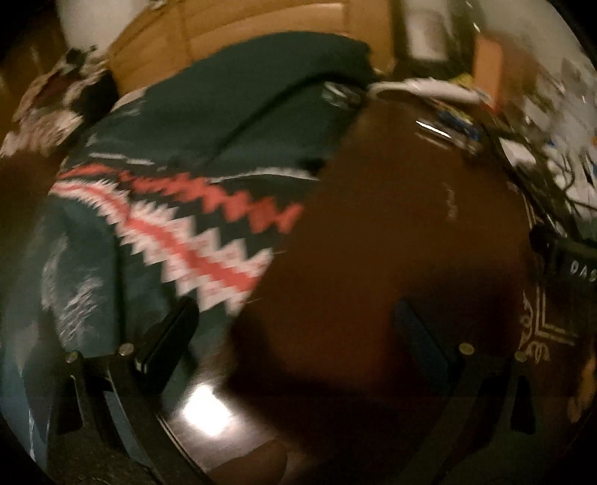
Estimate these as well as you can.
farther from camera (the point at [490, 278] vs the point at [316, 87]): point at [316, 87]
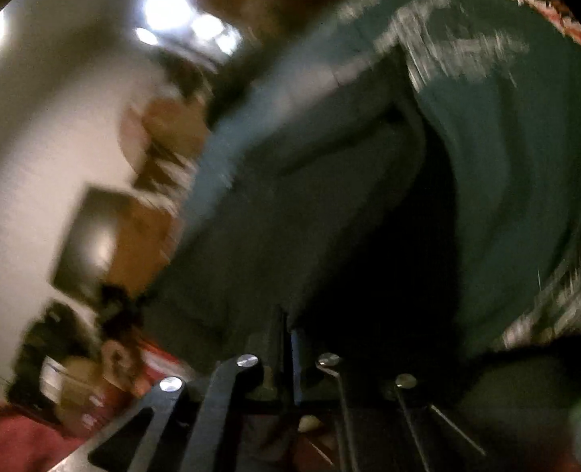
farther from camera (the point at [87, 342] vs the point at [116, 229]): point at [116, 229]
